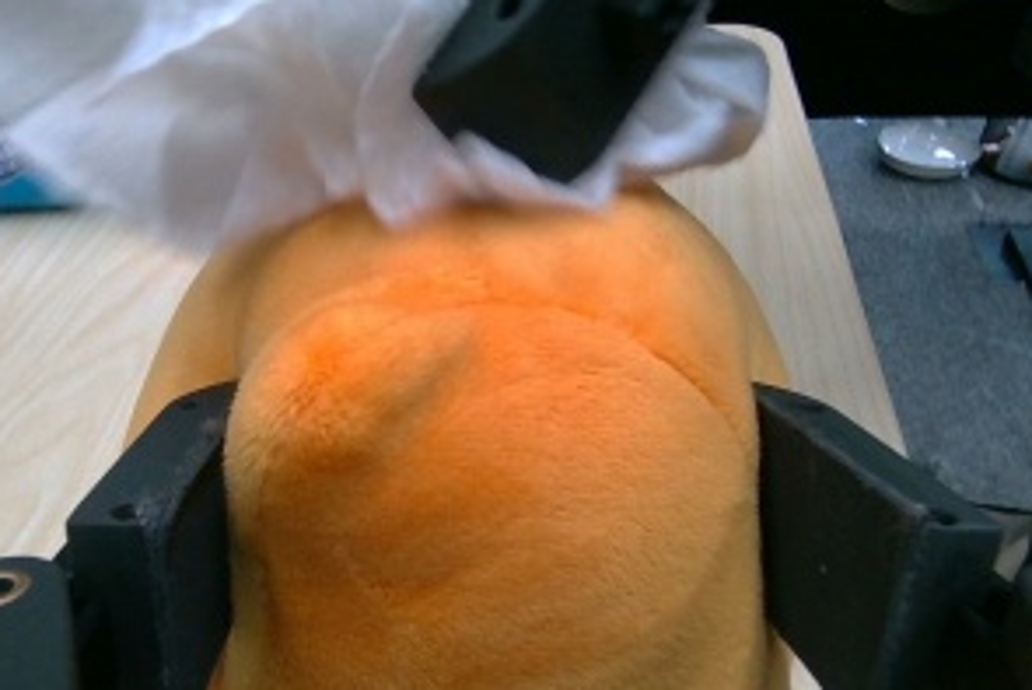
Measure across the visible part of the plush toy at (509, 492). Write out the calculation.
Physical span: about 5.3 cm
Endpoints: (232, 492), (753, 492)
Span in the image = 753 - 232 = 521 px
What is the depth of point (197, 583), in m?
0.07
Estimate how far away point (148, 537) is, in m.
0.07
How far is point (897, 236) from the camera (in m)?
1.32
